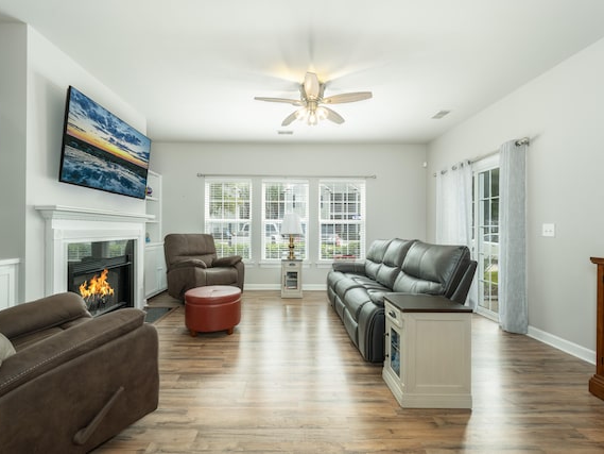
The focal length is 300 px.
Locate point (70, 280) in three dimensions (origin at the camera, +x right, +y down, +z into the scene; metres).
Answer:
(-2.22, 0.51, 2.78)

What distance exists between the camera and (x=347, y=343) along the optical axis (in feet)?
10.0

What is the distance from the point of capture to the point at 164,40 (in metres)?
2.54

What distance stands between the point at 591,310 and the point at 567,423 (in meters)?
1.37

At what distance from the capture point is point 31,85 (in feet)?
7.89

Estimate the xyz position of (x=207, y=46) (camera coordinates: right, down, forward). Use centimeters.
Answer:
(-84, -160, 263)

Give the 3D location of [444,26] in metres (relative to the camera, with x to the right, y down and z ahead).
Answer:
(1.12, -1.59, 2.44)

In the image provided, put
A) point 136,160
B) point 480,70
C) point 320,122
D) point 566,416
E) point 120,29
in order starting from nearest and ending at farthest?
point 566,416, point 120,29, point 480,70, point 136,160, point 320,122

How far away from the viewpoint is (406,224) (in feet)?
19.3

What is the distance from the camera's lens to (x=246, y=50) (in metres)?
2.70

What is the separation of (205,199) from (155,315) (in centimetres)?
237

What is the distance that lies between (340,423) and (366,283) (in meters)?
2.10

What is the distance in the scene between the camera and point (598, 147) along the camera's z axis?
8.94 feet

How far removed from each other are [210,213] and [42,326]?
4.01m

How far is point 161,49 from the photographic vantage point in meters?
2.67

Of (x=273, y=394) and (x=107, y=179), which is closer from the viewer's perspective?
(x=273, y=394)

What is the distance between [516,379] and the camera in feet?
7.95

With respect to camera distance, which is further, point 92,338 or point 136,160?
point 136,160

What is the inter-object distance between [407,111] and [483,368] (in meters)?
3.20

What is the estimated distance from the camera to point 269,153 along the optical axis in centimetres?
563

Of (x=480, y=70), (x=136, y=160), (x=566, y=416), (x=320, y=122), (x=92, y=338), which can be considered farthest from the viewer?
(x=320, y=122)

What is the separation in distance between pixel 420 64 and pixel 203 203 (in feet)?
13.5

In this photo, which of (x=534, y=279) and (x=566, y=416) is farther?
(x=534, y=279)
